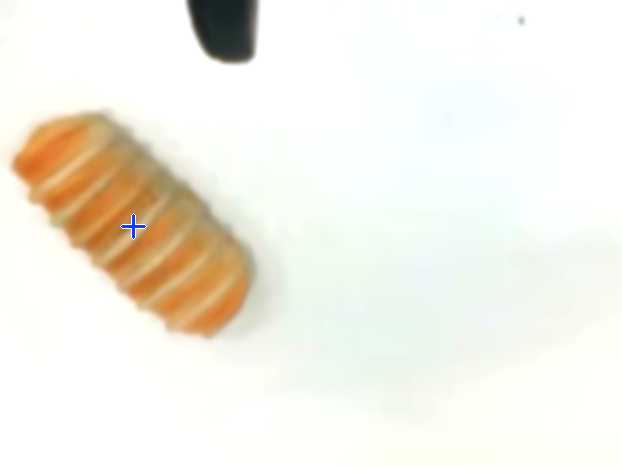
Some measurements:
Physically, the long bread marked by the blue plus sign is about 14.8 cm in length.
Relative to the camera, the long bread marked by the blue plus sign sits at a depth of 44.7 cm.
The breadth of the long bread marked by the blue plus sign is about 6.5 cm.
